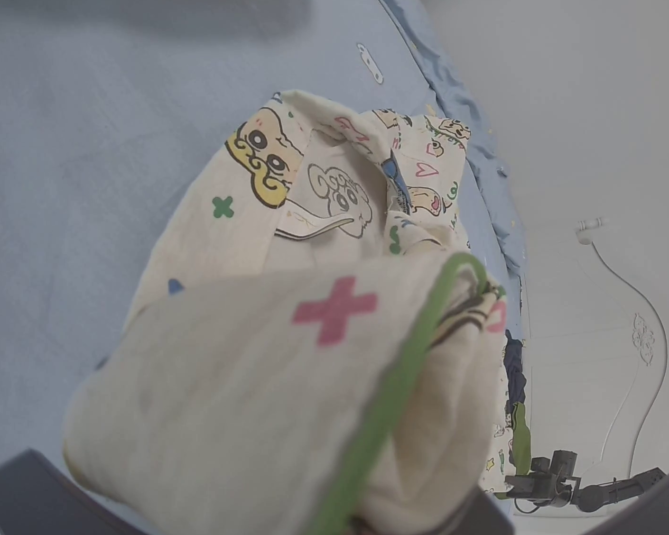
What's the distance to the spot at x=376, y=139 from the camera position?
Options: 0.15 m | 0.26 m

0.15 m

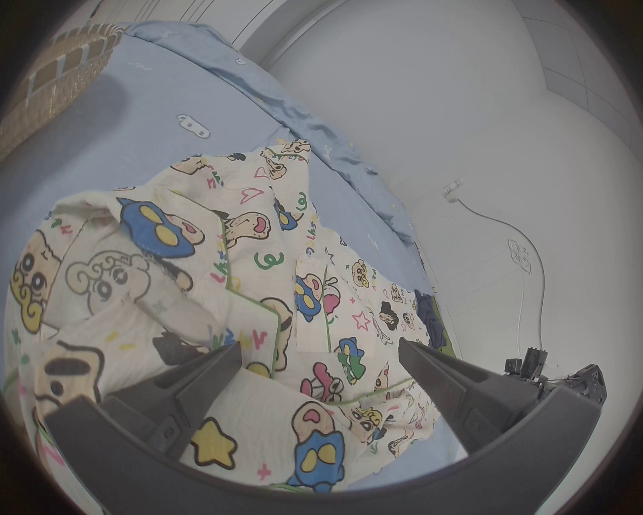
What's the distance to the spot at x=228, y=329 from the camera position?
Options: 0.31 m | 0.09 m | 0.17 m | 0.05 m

0.09 m

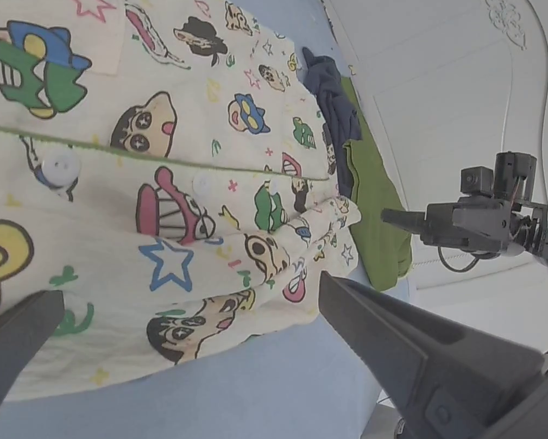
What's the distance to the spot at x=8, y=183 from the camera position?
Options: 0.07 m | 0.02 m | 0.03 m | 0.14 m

0.07 m

